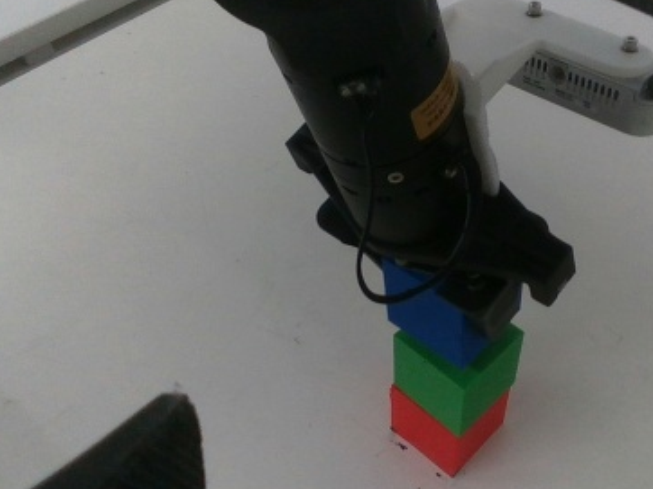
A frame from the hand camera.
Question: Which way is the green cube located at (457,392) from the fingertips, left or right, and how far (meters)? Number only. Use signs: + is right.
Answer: 0.017

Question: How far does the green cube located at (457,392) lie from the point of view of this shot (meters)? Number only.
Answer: 0.413

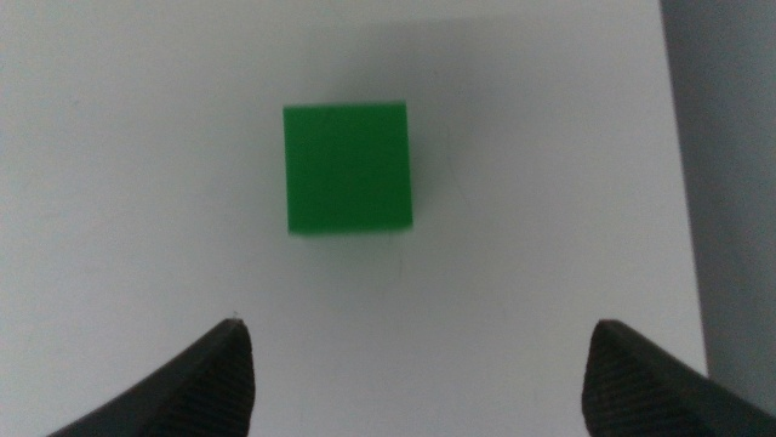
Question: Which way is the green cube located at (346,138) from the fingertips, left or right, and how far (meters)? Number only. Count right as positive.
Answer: -0.024

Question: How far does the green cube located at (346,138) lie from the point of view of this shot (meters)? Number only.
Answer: 0.219

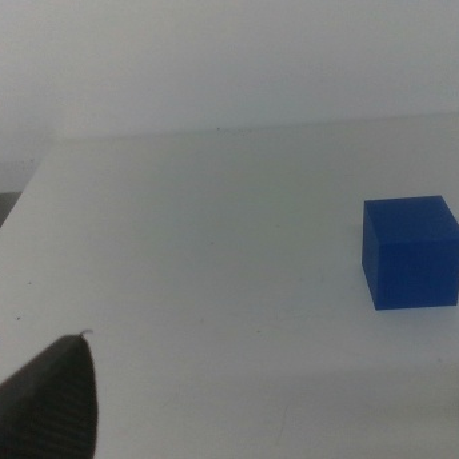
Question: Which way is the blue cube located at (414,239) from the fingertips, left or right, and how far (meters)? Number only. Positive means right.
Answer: 0.086

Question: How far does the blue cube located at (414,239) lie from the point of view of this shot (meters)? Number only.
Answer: 0.348

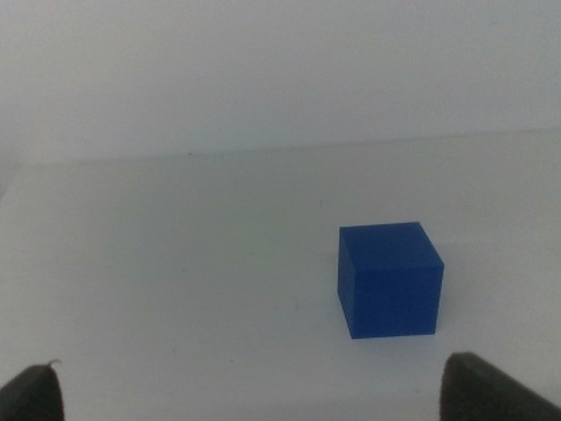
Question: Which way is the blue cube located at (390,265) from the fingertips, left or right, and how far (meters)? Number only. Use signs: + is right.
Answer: 0.086

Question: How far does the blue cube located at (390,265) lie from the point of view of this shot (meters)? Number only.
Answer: 0.349

